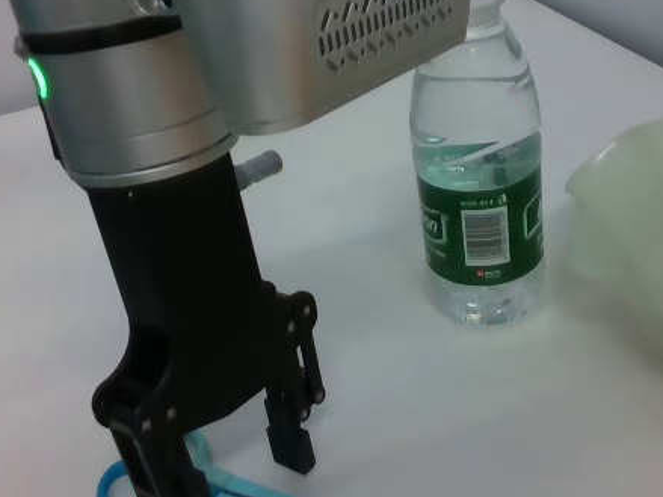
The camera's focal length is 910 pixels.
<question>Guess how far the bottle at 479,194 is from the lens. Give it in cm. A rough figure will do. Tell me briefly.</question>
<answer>From the viewpoint of this photo, the bottle at 479,194 is 41 cm away.</answer>
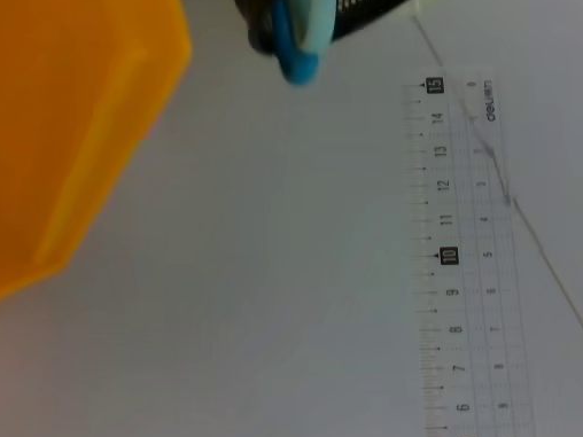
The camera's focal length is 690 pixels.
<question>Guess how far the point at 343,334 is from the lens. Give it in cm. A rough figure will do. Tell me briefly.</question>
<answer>From the viewpoint of this photo, the point at 343,334 is 39 cm away.</answer>
